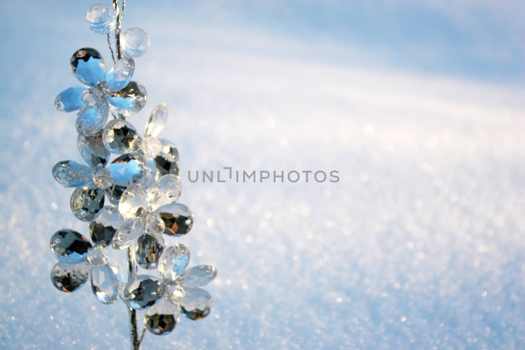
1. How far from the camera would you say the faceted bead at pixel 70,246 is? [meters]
0.286 meters.
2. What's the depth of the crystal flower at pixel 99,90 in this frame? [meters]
0.279 meters.
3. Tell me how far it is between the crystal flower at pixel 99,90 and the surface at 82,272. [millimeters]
66 millimeters.
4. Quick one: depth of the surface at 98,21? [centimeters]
27.6 centimeters.
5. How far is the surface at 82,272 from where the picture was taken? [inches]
11.3 inches.
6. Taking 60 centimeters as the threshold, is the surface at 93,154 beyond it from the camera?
No.
